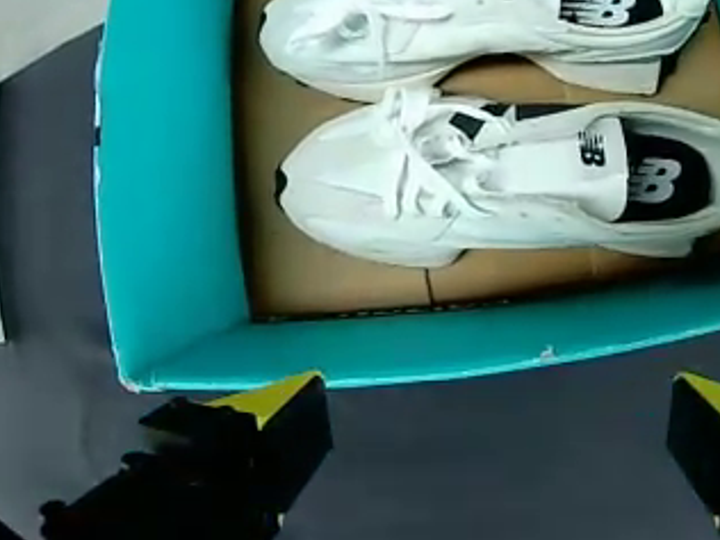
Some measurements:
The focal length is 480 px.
1. Measure the shoebox seen at x=174, y=126 to the spot at pixel x=577, y=39, straight line. (Unit: cm)
roughly 24.6 cm
2. Who's closer to the camera, the spot at pixel x=358, y=522 or the spot at pixel x=577, y=39?
the spot at pixel x=577, y=39
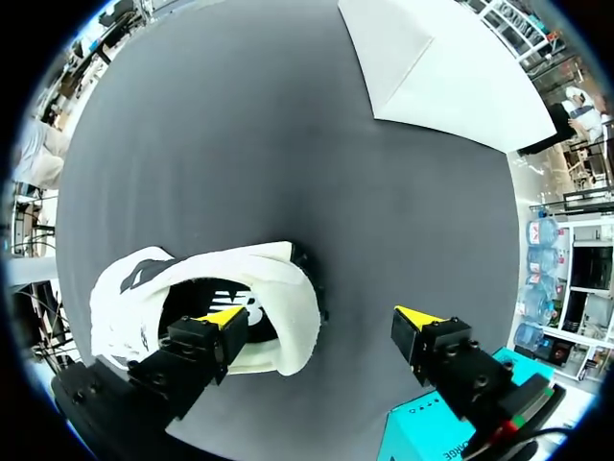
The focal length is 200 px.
3. Measure the spot at pixel x=460, y=223 to the spot at pixel x=441, y=199, straight line. (Unit: cm)
roughly 4.4 cm
